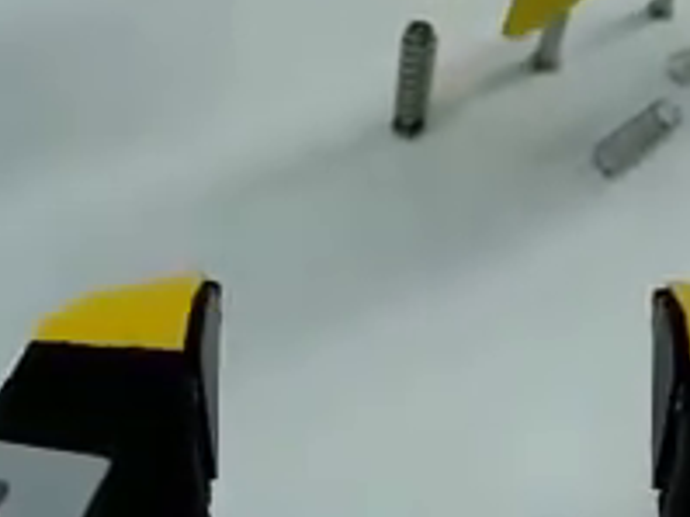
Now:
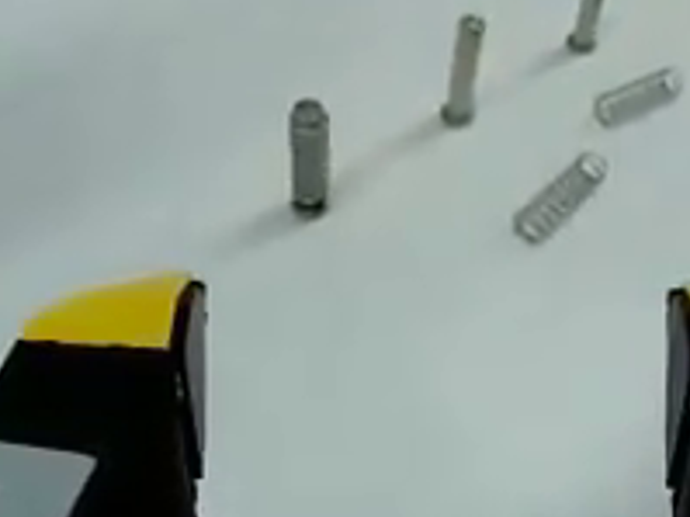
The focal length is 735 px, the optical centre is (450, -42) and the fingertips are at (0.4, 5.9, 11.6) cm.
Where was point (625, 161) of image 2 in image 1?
out of view
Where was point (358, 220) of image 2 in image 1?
[450, 144]
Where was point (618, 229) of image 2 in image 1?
[687, 172]
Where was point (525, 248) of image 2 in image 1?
[602, 182]
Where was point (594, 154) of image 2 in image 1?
[668, 102]
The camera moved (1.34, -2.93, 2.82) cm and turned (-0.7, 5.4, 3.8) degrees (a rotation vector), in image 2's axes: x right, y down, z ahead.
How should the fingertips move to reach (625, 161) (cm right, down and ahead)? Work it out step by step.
In image 1: out of view, so can't triangulate
Depth ≈ 33.2 cm
Right of the camera ≈ 8.3 cm
Down from the camera ≈ 9.6 cm
Offset = (right, down, depth) - fingertips = (8.3, 9.6, 33.2) - (0.4, 5.9, 11.6) = (7.9, 3.7, 21.6) cm
Between the fingers? no
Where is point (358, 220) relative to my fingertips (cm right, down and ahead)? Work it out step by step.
In image 1: (450, 144)
Lens distortion: too large to triangulate
Depth ≈ 29.1 cm
Right of the camera ≈ -3.8 cm
Down from the camera ≈ 10.9 cm
Offset = (right, down, depth) - fingertips = (-3.8, 10.9, 29.1) - (0.4, 5.9, 11.6) = (-4.2, 5.0, 17.5) cm
Between the fingers? no
